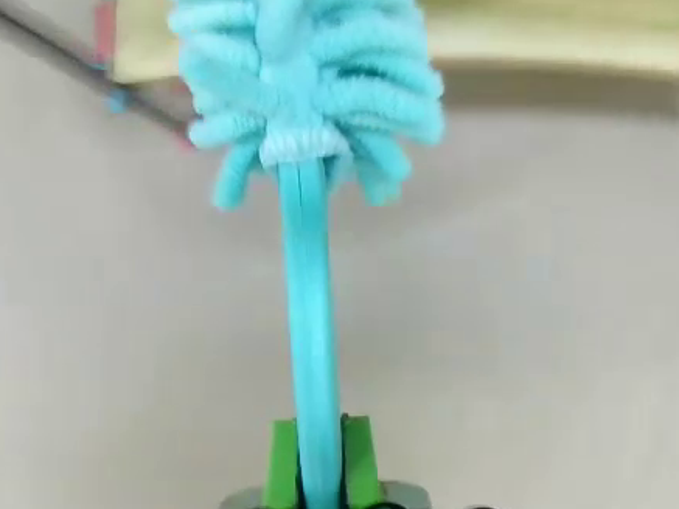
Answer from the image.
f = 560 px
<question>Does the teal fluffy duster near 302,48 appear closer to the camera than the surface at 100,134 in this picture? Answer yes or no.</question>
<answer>yes</answer>
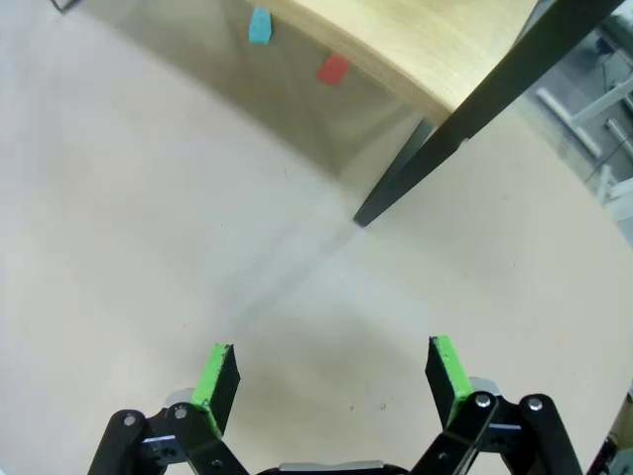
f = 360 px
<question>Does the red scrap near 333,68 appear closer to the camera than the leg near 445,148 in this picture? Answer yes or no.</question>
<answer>no</answer>
